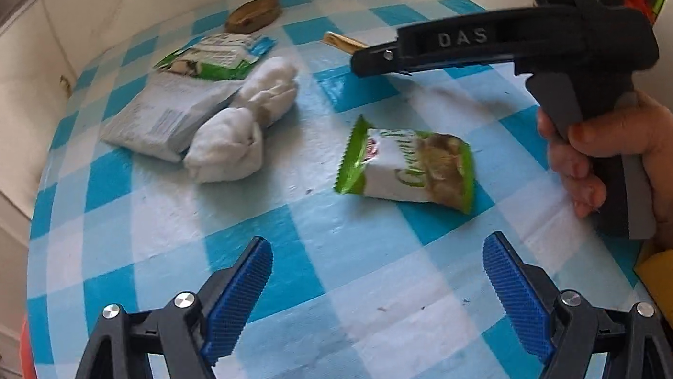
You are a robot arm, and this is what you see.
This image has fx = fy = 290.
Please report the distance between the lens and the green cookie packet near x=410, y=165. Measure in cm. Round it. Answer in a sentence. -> The camera sees the green cookie packet near x=410, y=165 at a depth of 16 centimetres.
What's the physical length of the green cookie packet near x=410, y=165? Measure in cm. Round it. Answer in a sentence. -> The overall length of the green cookie packet near x=410, y=165 works out to 8 centimetres.
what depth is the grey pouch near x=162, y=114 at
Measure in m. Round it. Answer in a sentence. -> The range from the camera to the grey pouch near x=162, y=114 is 0.17 metres.
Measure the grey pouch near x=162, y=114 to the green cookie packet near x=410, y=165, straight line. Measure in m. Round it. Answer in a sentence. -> The Euclidean distance from the grey pouch near x=162, y=114 to the green cookie packet near x=410, y=165 measures 0.18 metres.
